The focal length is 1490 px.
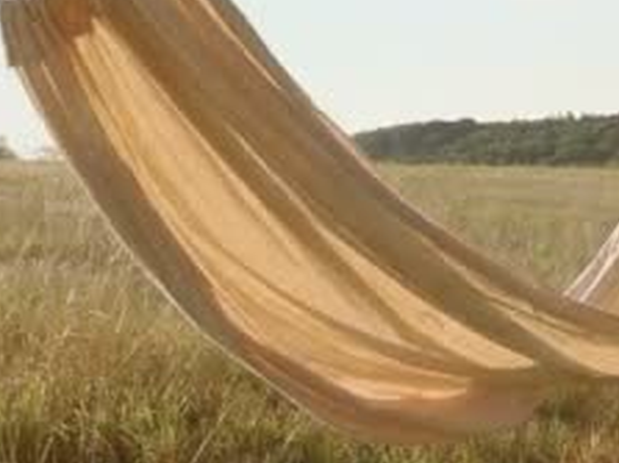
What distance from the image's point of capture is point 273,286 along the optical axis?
205 cm

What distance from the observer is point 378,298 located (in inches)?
80.5

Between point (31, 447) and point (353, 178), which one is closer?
point (353, 178)

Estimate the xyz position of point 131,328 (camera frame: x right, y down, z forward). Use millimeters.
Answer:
(-414, 227, 3476)

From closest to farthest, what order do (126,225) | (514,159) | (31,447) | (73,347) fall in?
1. (126,225)
2. (31,447)
3. (73,347)
4. (514,159)

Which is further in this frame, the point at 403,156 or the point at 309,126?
the point at 403,156

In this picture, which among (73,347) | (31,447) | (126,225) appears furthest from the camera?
(73,347)

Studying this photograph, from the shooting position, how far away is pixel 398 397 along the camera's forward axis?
2.09 metres

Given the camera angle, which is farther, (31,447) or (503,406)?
(31,447)

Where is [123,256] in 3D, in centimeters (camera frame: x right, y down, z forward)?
(-74, 10, 594)

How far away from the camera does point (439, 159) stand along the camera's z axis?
24584 mm

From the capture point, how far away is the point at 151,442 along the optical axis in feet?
8.40

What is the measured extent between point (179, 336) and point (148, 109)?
1609 millimetres

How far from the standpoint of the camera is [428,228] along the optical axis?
187 cm

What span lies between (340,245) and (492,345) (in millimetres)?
267

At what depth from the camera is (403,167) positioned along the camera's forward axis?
1891cm

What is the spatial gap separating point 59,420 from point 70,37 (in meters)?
0.94

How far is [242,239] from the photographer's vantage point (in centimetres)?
202

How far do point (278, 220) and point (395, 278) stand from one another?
17 cm

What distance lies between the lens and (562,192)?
43.1ft

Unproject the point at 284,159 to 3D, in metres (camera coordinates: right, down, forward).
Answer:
(-0.03, -0.09, 1.92)

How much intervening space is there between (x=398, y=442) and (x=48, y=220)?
19.3 ft

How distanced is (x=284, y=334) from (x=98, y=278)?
2.80 metres
